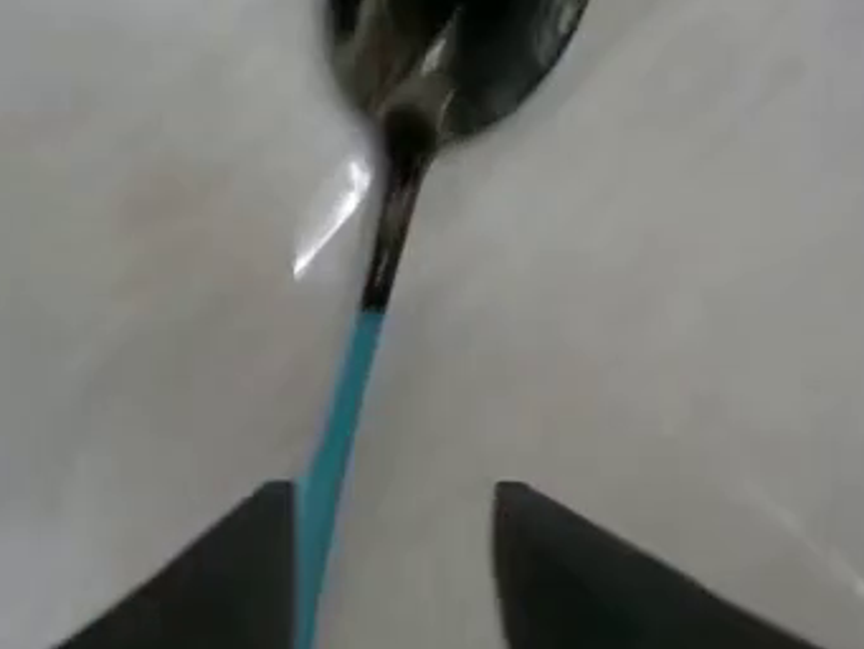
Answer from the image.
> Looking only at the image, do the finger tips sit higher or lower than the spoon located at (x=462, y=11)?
In the image, the finger tips appear lower than the spoon located at (x=462, y=11).
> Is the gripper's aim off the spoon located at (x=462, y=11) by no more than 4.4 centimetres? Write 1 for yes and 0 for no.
0
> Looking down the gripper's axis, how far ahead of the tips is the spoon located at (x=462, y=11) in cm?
5.5 centimetres from the fingertips.
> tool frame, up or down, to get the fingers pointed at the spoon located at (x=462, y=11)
You'd move up.
